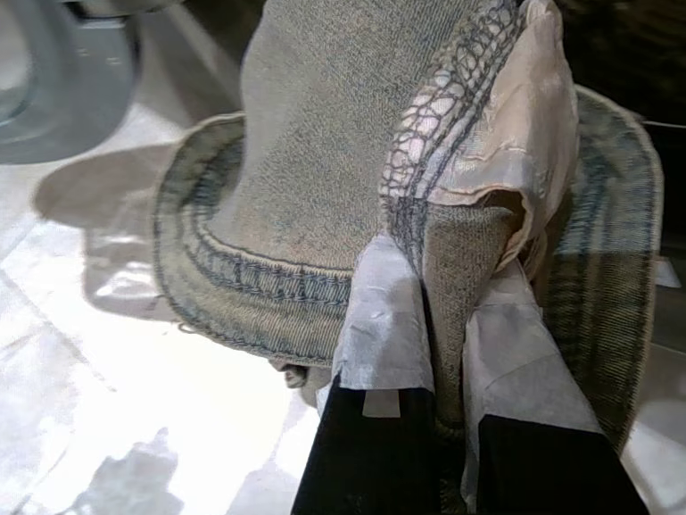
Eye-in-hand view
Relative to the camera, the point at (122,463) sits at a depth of 82.3 centimeters.
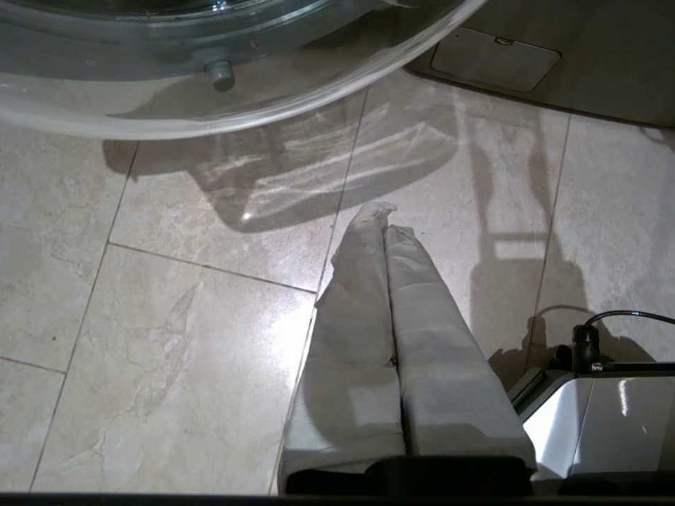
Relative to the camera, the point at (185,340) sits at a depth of 70.7 centimeters.
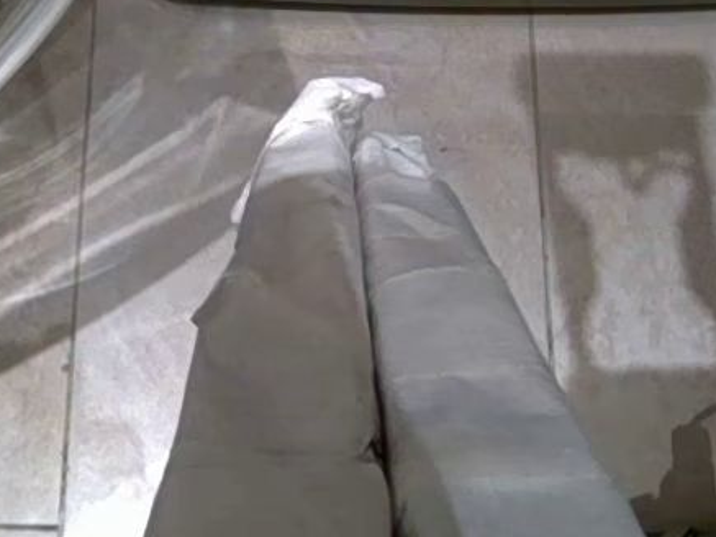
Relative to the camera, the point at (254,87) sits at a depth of 80.6 centimeters.
